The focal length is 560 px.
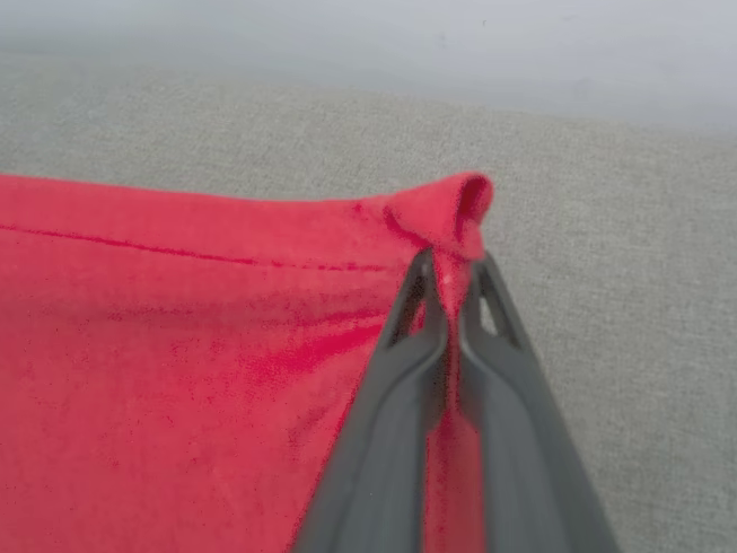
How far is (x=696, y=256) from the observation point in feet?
0.836

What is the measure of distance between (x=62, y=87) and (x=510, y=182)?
0.342 metres

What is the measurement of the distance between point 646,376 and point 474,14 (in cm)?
34.0

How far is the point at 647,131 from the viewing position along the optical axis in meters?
0.319

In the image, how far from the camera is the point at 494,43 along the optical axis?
454 millimetres

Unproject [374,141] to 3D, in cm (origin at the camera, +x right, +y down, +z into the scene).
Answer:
(0.4, -8.4, 33.9)

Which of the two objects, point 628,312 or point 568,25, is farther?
point 568,25

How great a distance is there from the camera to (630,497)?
205 millimetres

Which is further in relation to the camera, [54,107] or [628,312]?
[54,107]

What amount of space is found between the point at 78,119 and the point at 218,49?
223 millimetres

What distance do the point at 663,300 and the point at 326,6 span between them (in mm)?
391

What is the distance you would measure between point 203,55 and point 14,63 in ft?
0.579

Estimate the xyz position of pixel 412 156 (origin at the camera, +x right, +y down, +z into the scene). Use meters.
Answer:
(0.026, -0.072, 0.324)

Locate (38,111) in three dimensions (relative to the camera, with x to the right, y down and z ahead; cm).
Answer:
(-23.1, -11.8, 41.1)

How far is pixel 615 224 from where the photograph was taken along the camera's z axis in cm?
27.4

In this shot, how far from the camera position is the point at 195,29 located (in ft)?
1.851

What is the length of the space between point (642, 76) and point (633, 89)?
0.016 metres

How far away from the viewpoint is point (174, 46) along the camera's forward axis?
1.953 ft

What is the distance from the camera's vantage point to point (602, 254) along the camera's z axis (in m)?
0.264

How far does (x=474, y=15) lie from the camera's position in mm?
439
